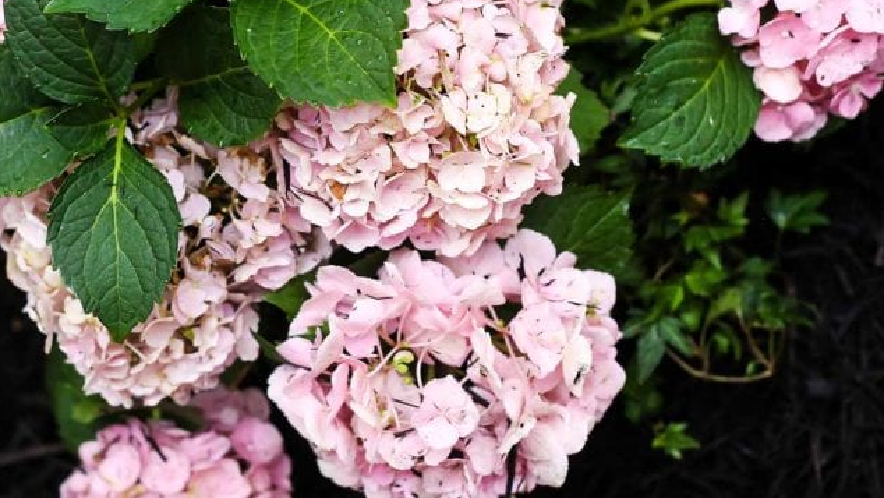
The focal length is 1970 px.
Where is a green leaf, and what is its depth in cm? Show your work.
Position in the image: (116, 236)
Endpoints: (113, 138), (119, 341)
Size in pixels = sqrt((119 - 113)^2 + (341 - 138)^2) = 203 px
Physical size: about 9.0 cm
Depth = focal length * physical size / size in pixels = 1970 * 9.0 / 203 = 87.3 cm
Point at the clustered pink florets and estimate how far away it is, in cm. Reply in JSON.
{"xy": [445, 103], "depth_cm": 85.6}
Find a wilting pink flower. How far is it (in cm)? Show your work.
Position in the image: (452, 373)
Endpoints: (279, 406), (619, 336)
Size in pixels = sqrt((619 - 279)^2 + (406 - 336)^2) = 347 px
Physical size: about 15.6 cm
Depth = focal length * physical size / size in pixels = 1970 * 15.6 / 347 = 88.6 cm
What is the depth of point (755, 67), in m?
0.961
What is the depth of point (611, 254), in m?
0.970
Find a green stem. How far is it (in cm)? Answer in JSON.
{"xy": [643, 18], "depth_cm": 98.9}
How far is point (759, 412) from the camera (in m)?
1.098
